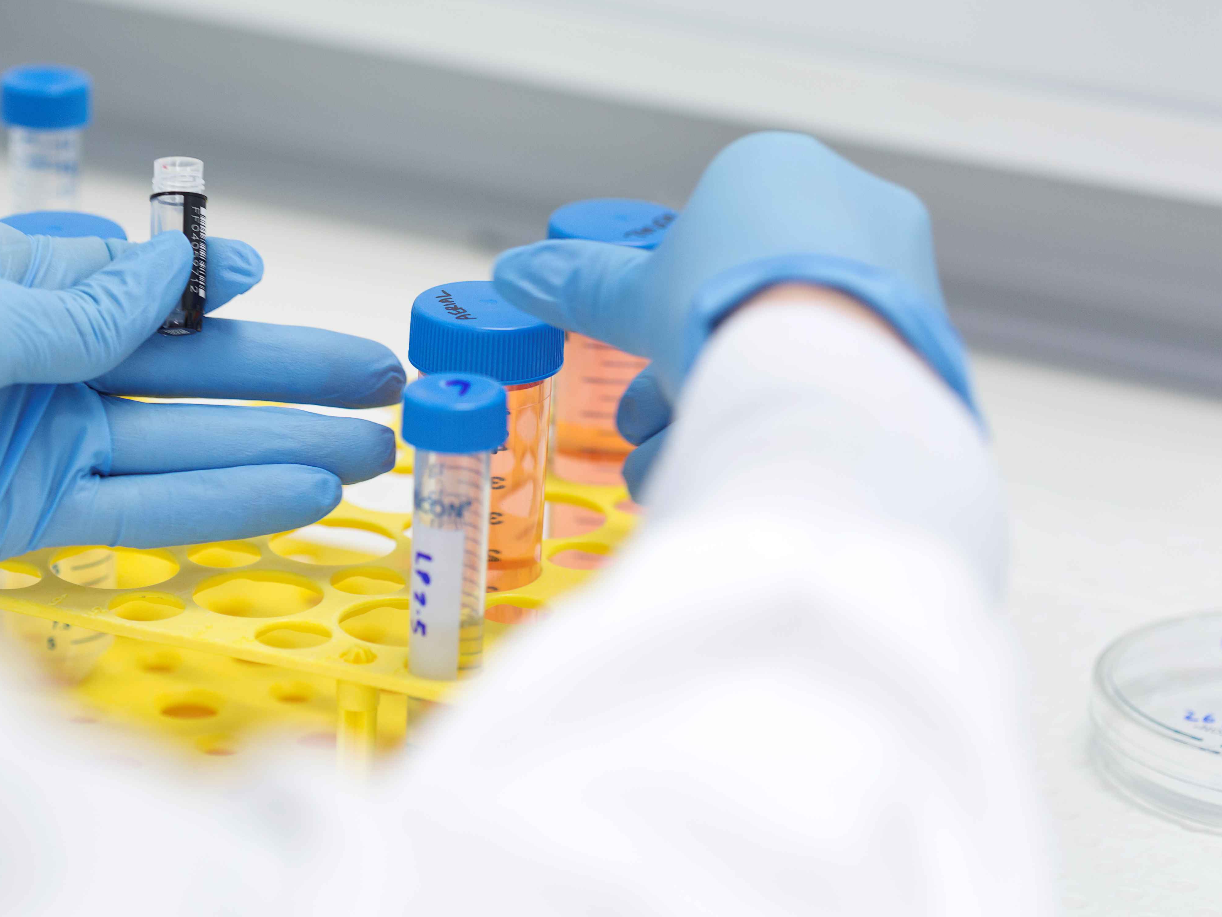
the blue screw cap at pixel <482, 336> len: 0.035 m
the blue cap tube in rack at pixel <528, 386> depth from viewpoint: 0.576 m
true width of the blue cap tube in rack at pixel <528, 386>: 0.029 m
